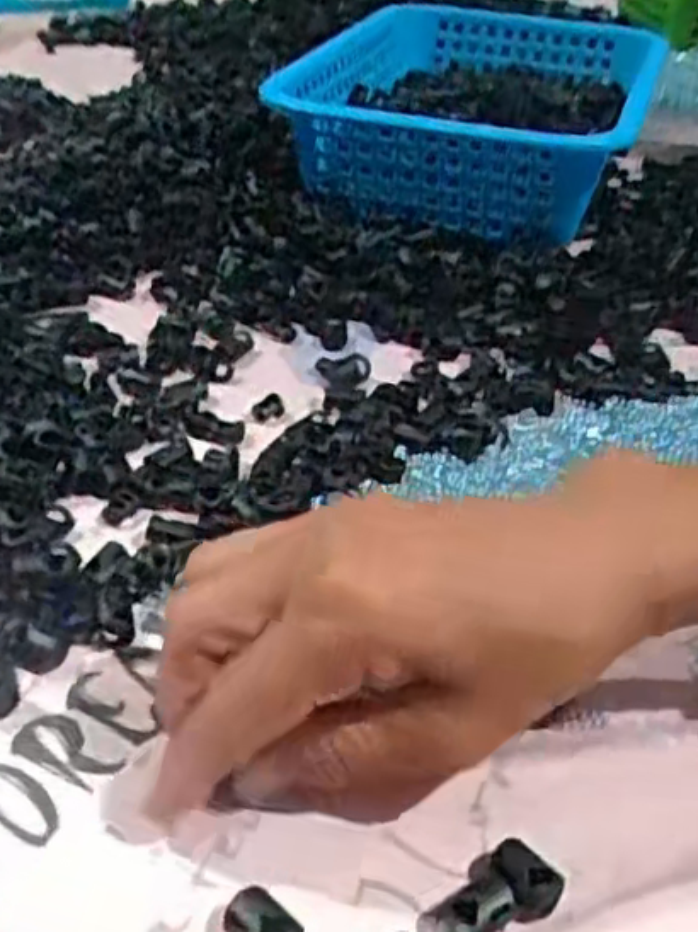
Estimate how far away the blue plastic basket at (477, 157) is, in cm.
67.4
